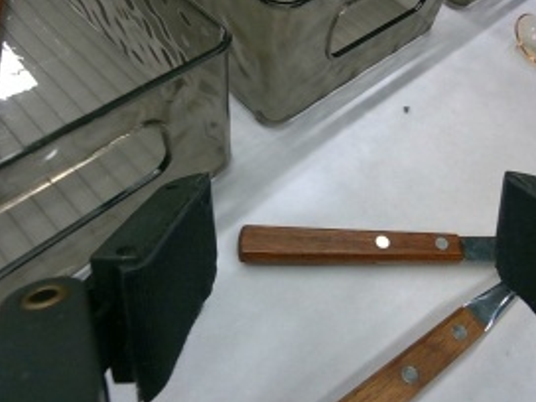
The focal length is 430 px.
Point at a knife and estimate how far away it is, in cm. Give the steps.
Location: (349, 245)
Opposite edges: (366, 231), (366, 263)
Apparent size = 263 - 231 = 32 px
True size ≈ 1.4 cm
Distance from the camera = focal length × true size / apparent size = 430 × 1.4 / 32 = 18.8 cm
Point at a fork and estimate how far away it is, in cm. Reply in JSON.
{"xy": [428, 347], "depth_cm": 16.4}
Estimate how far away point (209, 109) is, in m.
0.165
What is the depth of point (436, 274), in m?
0.194
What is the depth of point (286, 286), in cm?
18.2
